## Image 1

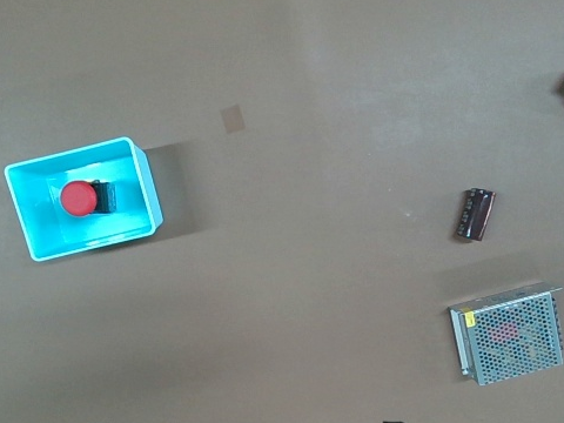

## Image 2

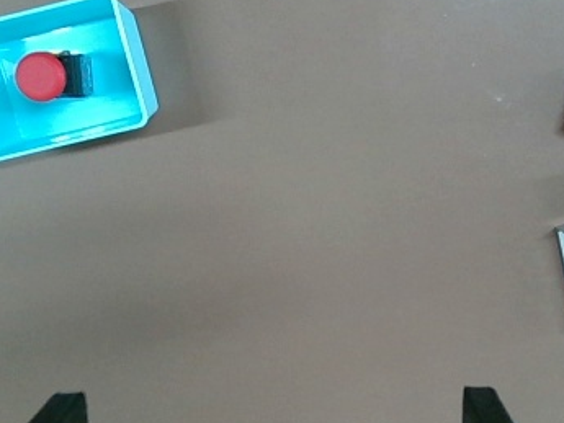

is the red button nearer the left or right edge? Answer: Left
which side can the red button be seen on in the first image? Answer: Left
